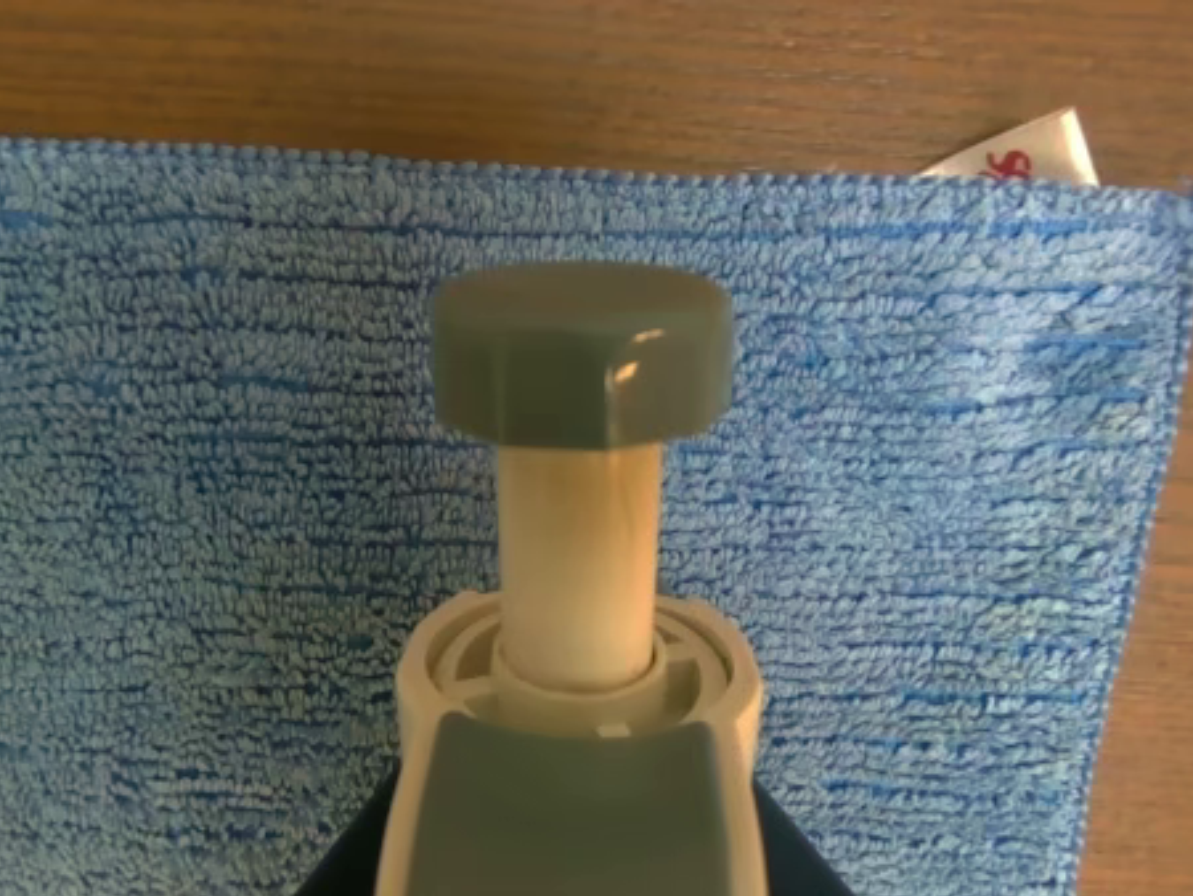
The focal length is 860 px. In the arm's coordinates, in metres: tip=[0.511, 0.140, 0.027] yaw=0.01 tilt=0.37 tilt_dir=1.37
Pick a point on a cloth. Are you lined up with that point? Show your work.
Cloth: at (104, 507)
Where the gripper would land: (545, 798)
Gap right in the image ≈ -0.061 m
Gap up in the image ≈ 0.030 m
Image right, in the arm's axes = (cos(yaw), sin(yaw)) = (cos(0.01), sin(0.01)) = (1.000, 0.010)
Image up, in the arm's axes = (-sin(yaw), cos(yaw)) = (-0.010, 1.000)
Move = gap right × image right + gap up × image up = -0.061 × (1.000, 0.010) + 0.030 × (-0.010, 1.000) = (-0.061, 0.029) m
Target = tip + move = (0.511, 0.140) + (-0.061, 0.029) = (0.450, 0.169) m
Length of the move = √((-0.061)² + 0.029²) = 0.068 m
Lined up (within 0.02 m)? 0.068 ≥ 0.02, so no
